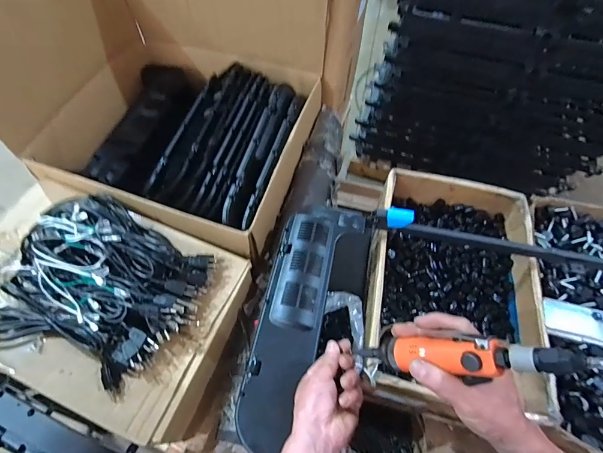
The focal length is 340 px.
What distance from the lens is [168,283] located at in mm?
603

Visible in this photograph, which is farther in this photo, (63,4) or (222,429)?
(63,4)

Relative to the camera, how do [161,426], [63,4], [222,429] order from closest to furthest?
1. [161,426]
2. [222,429]
3. [63,4]

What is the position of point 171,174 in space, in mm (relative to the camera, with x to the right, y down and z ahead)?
(-307, -122, 783)

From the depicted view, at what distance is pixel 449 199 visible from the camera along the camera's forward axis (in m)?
0.934

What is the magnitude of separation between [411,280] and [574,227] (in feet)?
1.532

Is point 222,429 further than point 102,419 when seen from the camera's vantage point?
Yes

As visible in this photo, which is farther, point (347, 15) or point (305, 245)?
point (347, 15)

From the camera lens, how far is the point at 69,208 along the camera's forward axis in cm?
61.0

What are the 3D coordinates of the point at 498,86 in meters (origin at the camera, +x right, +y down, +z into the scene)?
(0.829, -0.590, 1.452)

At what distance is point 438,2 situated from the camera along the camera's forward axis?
124.9 centimetres

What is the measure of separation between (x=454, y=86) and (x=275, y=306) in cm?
151.6

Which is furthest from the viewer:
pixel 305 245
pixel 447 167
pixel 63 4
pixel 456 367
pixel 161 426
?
pixel 447 167

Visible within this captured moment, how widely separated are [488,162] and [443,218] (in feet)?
2.799

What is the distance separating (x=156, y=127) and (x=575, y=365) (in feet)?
3.134

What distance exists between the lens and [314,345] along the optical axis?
604 mm

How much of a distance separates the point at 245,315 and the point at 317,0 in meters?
0.722

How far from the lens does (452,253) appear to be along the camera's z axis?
0.889 metres

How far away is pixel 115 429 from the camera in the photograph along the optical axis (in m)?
0.515

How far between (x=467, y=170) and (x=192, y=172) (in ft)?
4.801

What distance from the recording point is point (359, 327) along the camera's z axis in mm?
685

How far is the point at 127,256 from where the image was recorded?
23.56 inches

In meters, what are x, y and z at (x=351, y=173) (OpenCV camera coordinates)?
(0.297, -0.316, 2.046)
